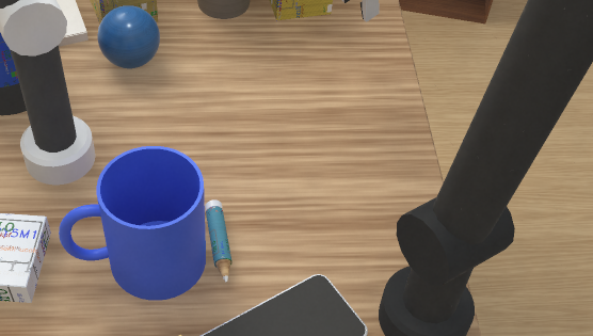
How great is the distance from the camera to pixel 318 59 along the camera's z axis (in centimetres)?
91.5

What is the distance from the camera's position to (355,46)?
0.93m

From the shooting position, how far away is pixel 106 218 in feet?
2.08

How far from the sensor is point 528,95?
1.500 feet

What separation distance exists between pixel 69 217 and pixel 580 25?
0.41 m

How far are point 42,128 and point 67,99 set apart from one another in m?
0.04

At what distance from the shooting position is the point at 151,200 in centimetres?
72.6

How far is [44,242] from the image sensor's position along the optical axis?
717mm

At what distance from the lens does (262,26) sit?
0.95m

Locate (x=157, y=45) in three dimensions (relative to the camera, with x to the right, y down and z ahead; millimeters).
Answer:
(-148, -131, 865)

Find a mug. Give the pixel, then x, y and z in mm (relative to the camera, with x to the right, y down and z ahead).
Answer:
(147, 201), at (-133, 30, 726)

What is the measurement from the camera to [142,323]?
686 millimetres

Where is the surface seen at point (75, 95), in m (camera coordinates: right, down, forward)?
(-0.235, -0.077, 0.854)

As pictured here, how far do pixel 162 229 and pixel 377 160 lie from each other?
0.28m
